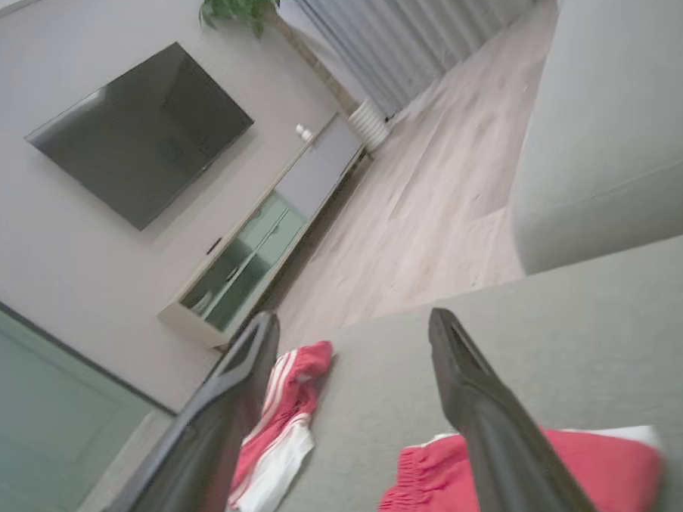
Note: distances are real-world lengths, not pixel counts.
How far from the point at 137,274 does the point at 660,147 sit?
2.403 meters

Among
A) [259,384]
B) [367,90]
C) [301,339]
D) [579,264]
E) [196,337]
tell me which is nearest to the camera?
[259,384]

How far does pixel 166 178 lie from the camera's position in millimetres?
2405

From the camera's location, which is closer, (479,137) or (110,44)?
(479,137)

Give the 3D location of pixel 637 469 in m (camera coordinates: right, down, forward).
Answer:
(0.139, 0.100, 0.159)

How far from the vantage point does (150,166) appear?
2.367m

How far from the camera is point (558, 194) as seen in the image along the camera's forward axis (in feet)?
1.619

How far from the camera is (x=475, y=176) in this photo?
5.119ft

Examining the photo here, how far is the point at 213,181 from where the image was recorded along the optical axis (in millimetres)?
2698

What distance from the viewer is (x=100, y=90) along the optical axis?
7.573 feet

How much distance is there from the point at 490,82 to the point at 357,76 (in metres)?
1.966

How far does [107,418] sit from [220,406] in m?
3.390

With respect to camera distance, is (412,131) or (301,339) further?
(412,131)

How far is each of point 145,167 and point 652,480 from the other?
2640mm

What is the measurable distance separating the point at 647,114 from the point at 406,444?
18.42 inches

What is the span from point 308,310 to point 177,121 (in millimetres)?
1614

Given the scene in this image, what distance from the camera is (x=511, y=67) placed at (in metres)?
2.229

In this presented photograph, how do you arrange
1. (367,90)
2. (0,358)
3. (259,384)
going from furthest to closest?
(367,90) > (0,358) > (259,384)

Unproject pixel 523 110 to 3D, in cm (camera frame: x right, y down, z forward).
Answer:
(79.0, -62.8, 165.2)

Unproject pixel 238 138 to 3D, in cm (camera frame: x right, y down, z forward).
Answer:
(-77.4, -88.3, 291.7)

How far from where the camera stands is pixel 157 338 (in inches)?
86.05

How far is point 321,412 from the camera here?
1.518 ft
